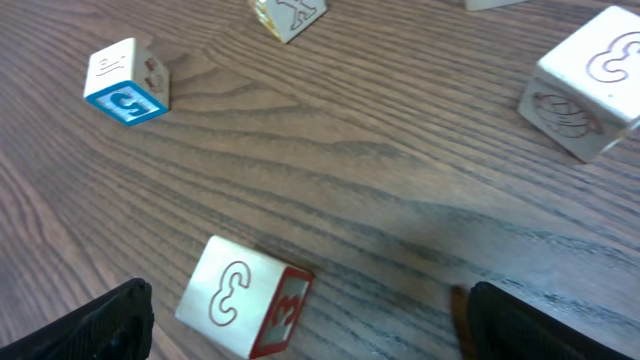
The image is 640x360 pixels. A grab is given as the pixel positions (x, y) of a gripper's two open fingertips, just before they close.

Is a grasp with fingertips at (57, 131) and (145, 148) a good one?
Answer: No

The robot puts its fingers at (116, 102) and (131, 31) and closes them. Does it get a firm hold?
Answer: No

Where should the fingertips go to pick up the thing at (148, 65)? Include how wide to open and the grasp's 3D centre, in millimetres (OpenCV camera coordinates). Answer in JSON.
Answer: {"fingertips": [[153, 140], [159, 40]], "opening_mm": 75, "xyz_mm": [-92, -53, 186]}

